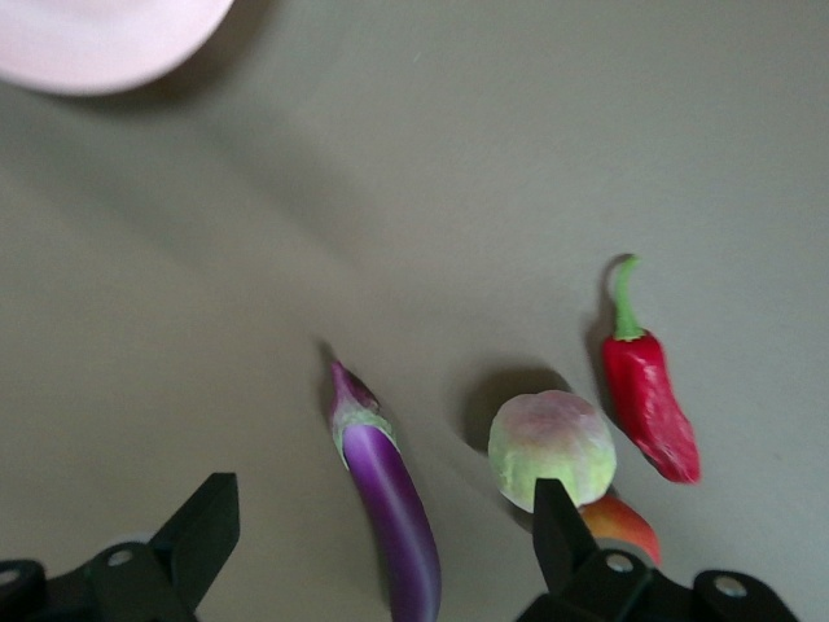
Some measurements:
Turn this picture through a half turn: is the chili pepper @ x=652, y=420 then on the left or right of it? -> left
If grasping right here misses the red apple, should the retry be further to the left or right in the camera view? -> right
Once the photo is flipped top to bottom, which side of the frame holds the red apple, right or left? -> right
